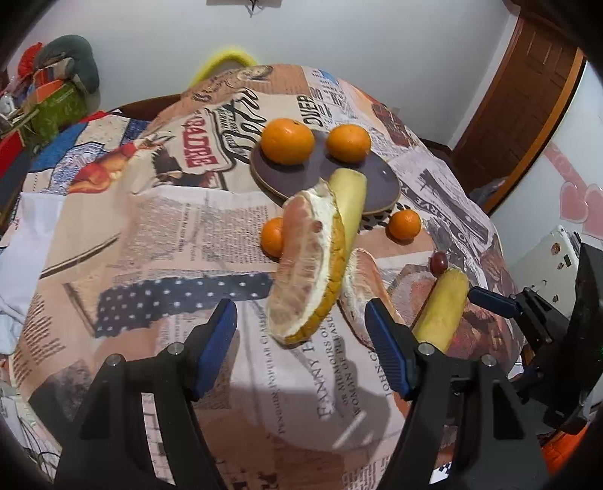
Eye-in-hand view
- how far away is the spot at pixel x=260, y=246 from the camera in this shot
- The depth is 19.9 cm.
- What's the camera's distance to the spot at pixel x=198, y=179?
- Roughly 22.1 cm from the viewpoint.
- camera to the spot at pixel x=218, y=183 distance pls
- That's 22.8 cm.
- Which sits further from the lens, the spot at pixel x=489, y=334 or the spot at pixel x=365, y=389?
- Looks like the spot at pixel x=489, y=334.
